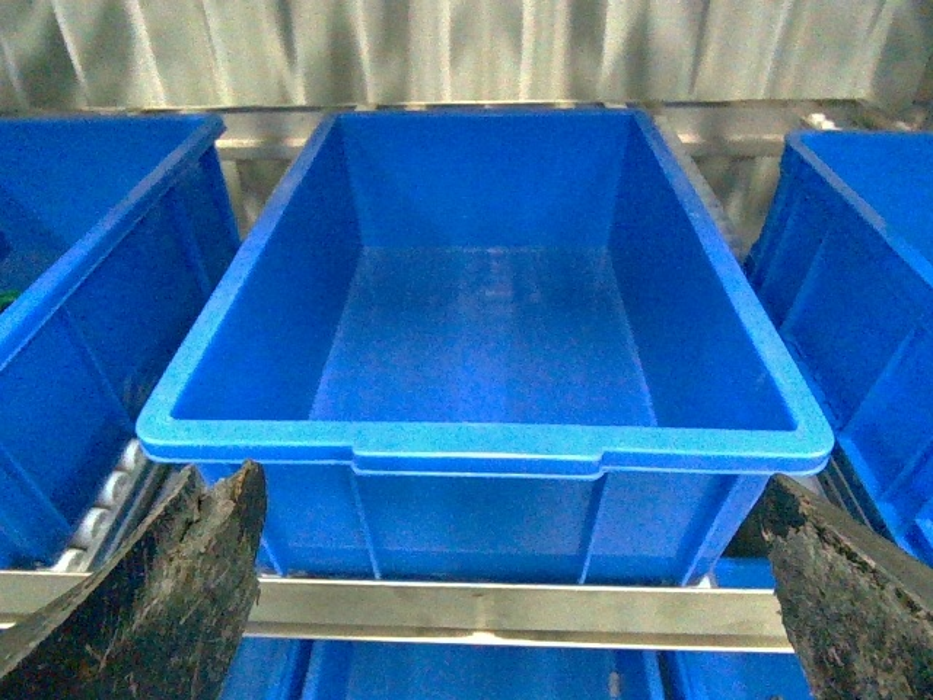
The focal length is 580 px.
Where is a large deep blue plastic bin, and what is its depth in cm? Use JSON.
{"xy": [487, 343], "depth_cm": 61.1}
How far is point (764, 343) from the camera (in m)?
0.333
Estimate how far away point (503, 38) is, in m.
1.191
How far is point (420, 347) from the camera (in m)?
0.608
